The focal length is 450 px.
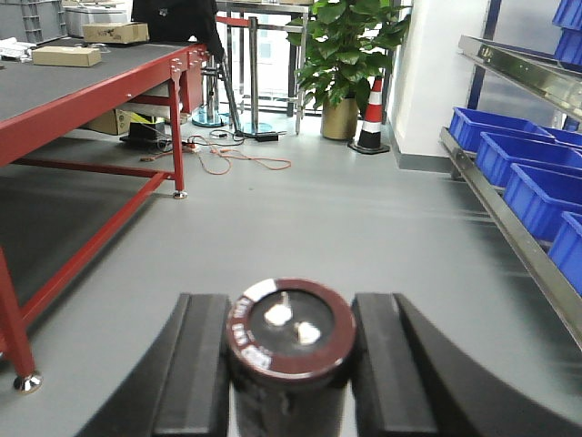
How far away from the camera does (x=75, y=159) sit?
286.9 cm

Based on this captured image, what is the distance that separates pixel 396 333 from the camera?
101mm

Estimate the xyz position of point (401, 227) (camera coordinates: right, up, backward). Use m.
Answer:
(0.561, -0.116, -2.306)

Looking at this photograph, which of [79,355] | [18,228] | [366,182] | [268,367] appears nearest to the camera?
[268,367]

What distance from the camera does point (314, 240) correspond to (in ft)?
7.067

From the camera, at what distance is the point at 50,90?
152.7cm

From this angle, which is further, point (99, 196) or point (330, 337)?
point (99, 196)

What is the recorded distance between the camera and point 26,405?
1299mm

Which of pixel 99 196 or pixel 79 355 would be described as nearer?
pixel 79 355

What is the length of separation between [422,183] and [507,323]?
1235mm

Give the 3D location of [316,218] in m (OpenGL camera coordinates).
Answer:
(0.129, -0.076, -2.342)

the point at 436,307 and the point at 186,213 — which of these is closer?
the point at 436,307

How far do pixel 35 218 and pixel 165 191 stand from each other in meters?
0.651

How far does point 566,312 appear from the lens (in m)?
1.328

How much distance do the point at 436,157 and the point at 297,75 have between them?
3.775ft

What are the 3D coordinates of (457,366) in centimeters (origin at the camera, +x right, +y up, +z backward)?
(3.1, -3.0, -8.4)

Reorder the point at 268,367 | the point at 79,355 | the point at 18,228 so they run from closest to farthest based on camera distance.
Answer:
the point at 268,367
the point at 79,355
the point at 18,228

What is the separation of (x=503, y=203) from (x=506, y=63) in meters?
0.603

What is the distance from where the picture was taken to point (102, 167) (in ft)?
8.286

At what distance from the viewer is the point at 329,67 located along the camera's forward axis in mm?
3154

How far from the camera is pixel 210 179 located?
8.967ft

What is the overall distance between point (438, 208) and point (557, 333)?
3.167ft

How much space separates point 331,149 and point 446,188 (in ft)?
2.915
